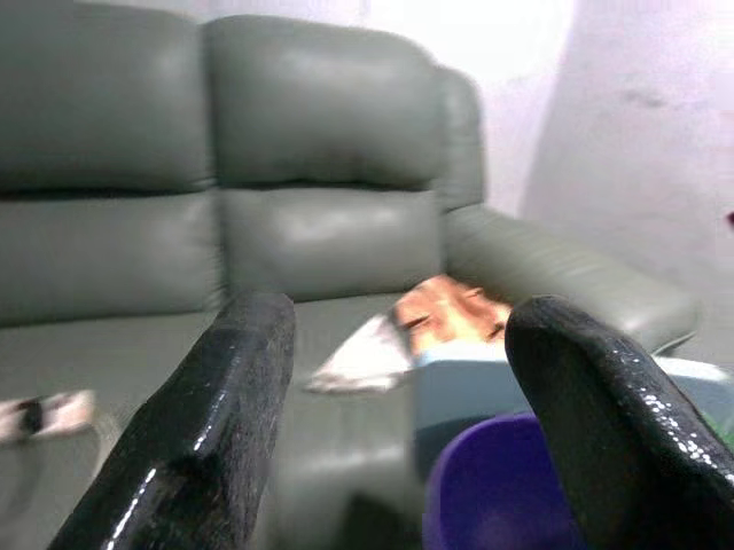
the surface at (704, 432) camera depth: 59 mm
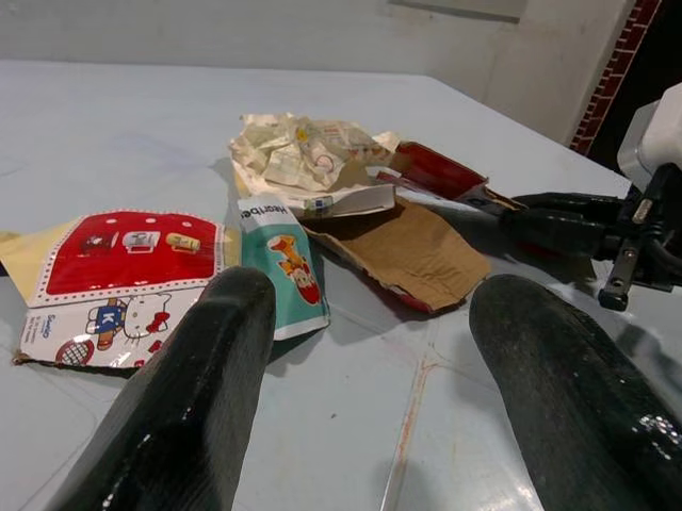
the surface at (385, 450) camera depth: 179 mm
